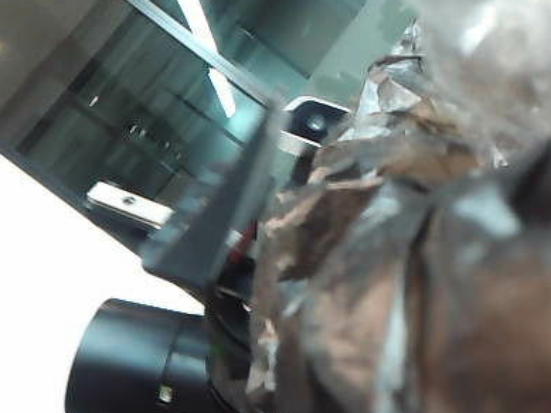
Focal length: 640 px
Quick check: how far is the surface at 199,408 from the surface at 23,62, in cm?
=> 356.1
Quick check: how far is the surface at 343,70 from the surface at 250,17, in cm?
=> 94.1
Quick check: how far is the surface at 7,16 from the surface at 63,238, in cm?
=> 263.5
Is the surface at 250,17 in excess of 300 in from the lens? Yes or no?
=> No
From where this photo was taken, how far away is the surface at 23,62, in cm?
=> 352.0
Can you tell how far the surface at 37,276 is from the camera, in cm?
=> 93.9
